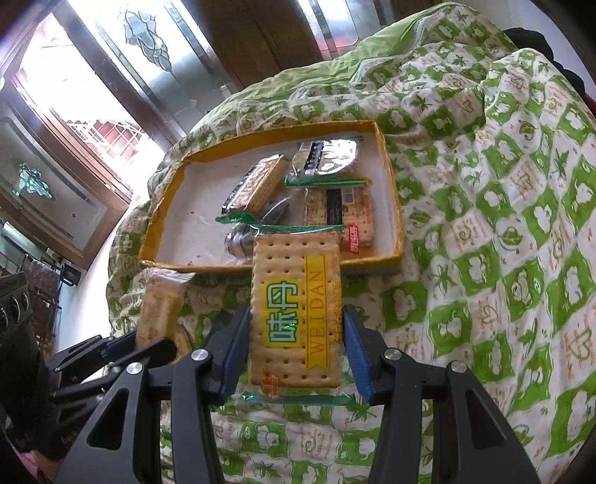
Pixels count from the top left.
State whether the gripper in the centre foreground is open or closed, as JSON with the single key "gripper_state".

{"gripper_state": "open"}

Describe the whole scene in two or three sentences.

A black gripper is at a packet of tan crackers above a bed or similar surface covered in green and white patterned fabric. Behind it, a shallow yellow-rimmed tray with a pale inside holds several more snack packets, and another gripper is partly visible at the left with a packet by it. Wooden doors with decorated glass panels stand in the background.

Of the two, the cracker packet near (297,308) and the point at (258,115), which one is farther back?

The point at (258,115) is deeper.

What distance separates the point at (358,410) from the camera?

Roughly 14.5 cm.

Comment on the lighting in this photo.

Bright daylight comes in through the doorway at the upper left, which looks overexposed, while the fabric and packets are clearly lit.

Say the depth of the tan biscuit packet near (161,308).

I'd say 13.7 cm.

